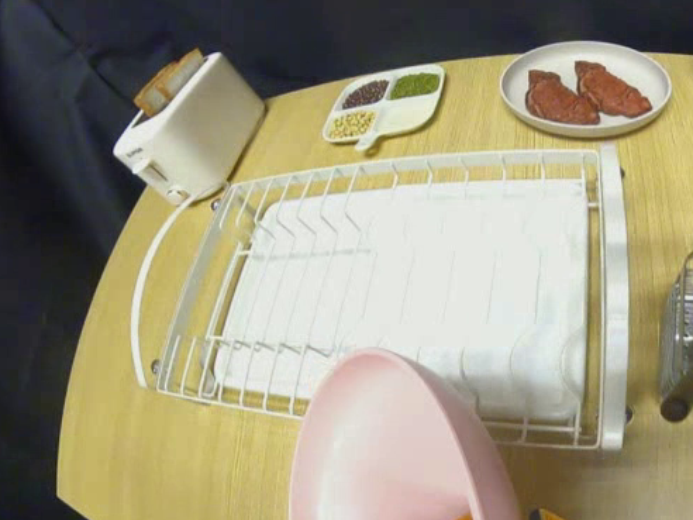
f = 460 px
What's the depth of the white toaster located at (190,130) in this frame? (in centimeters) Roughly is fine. 56 cm
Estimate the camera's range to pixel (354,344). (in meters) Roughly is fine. 0.39 m
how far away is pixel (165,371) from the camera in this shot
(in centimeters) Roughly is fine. 40 cm
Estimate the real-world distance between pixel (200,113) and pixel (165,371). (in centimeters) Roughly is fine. 38 cm
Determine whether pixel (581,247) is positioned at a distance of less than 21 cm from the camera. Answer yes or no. No
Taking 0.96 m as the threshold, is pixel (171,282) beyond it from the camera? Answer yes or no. No
